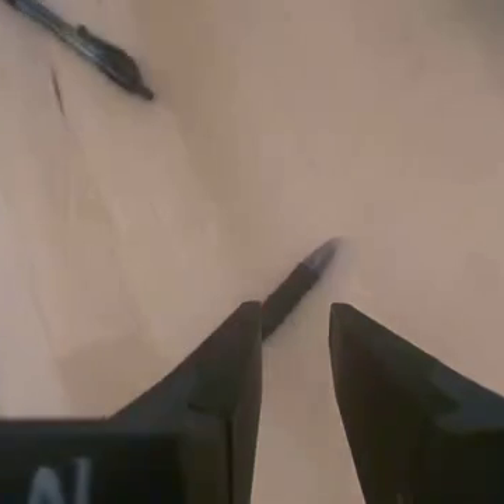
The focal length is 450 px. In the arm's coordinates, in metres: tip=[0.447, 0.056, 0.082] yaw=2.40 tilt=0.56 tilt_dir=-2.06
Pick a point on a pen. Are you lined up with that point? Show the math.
Pen: pixel (296, 284)
Spot straight below the gripper: (316, 330)
Offset right in the image ≈ -0.008 m
Offset up in the image ≈ 0.019 m
Image right, in the arm's axes = (cos(yaw), sin(yaw)) = (cos(2.40), sin(2.40)) = (-0.737, 0.675)
Image up, in the arm's axes = (-sin(yaw), cos(yaw)) = (-0.675, -0.737)
Move = offset right * image right + offset up * image up = -0.008 * (-0.737, 0.675) + 0.019 * (-0.675, -0.737) = (-0.007, -0.019) m
Target = tip + move = (0.447, 0.056) + (-0.007, -0.019) = (0.440, 0.037) m
Distance to move = sqrt((-0.007)^2 + (-0.019)^2) = 0.02025 m
Lined up (within 0.02 m)? 0.02025 >= 0.02, so no
